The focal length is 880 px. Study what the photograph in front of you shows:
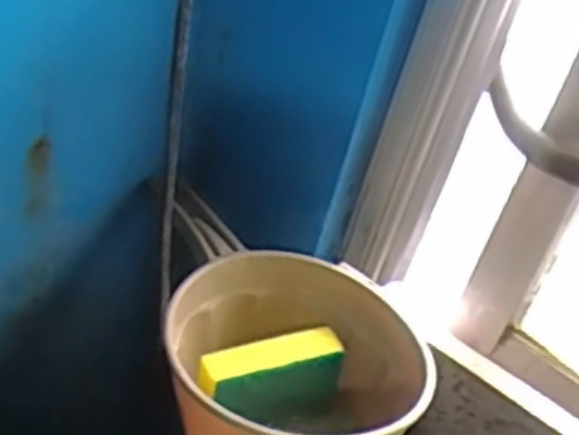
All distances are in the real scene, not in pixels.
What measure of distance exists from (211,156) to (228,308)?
0.536ft

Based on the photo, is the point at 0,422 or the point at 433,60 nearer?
the point at 433,60

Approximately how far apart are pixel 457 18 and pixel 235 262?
0.220m

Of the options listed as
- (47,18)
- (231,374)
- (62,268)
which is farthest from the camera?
(62,268)

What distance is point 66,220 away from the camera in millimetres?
655

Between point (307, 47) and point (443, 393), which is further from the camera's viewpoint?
point (307, 47)

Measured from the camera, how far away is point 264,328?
0.668m

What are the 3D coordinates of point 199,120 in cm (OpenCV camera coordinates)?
(-7.5, -8.0, 73.4)

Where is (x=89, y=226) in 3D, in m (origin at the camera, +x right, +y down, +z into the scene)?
(-0.157, 0.007, 0.680)

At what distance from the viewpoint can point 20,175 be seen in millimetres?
589

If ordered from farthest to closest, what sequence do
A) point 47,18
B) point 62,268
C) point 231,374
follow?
point 62,268, point 231,374, point 47,18

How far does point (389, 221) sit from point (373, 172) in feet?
0.191

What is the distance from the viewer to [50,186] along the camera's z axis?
24.42 inches

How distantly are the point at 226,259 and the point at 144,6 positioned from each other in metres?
0.183

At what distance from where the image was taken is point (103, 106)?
0.615 metres

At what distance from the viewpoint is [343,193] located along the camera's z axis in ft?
2.197

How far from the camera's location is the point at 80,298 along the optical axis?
72.4cm

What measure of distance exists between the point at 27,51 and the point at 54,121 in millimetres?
66

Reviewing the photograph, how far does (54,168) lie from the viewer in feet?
2.014

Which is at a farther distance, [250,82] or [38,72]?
[250,82]

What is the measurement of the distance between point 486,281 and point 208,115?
0.869 ft

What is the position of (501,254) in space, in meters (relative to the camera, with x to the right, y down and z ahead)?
(0.166, 0.031, 0.722)

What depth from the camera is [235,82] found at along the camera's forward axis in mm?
732
